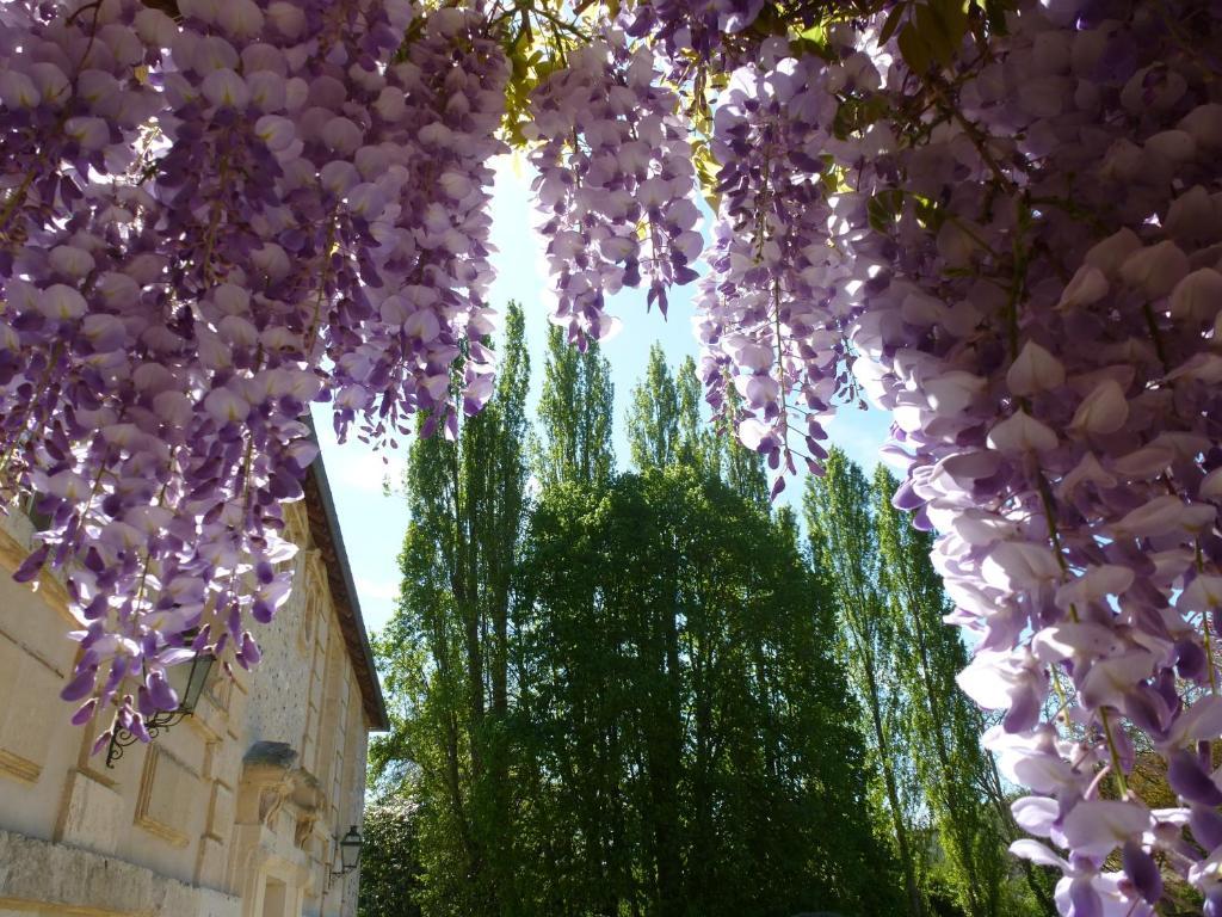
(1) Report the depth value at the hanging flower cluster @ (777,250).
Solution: 0.874 metres.
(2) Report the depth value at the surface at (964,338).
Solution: 0.675 metres.
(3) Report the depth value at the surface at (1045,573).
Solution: 0.632 metres.
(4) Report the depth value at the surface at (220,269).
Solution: 0.763 metres.
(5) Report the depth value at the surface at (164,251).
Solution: 0.771 metres.
